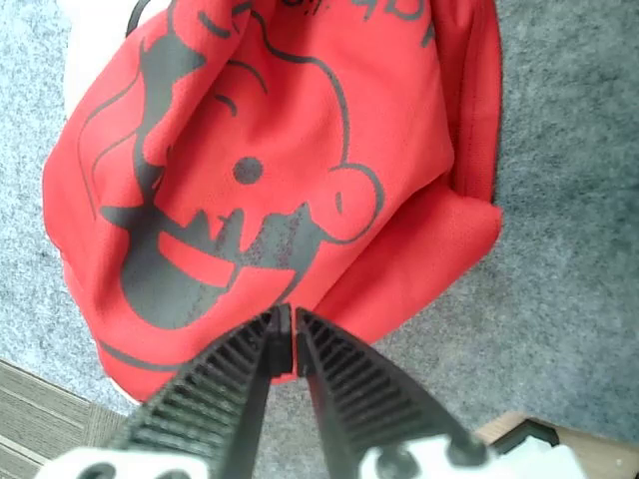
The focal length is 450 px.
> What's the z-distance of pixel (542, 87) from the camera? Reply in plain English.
The camera is 0.194 m from pixel (542, 87).
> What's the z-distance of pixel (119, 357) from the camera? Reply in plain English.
Looks like 0.156 m.
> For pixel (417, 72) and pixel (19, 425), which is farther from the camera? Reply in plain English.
Farther: pixel (19, 425)
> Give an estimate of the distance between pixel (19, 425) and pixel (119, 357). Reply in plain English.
Looks like 1.294 m.
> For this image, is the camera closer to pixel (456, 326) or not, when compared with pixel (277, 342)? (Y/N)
N
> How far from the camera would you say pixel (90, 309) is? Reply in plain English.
The camera is 0.156 m from pixel (90, 309).
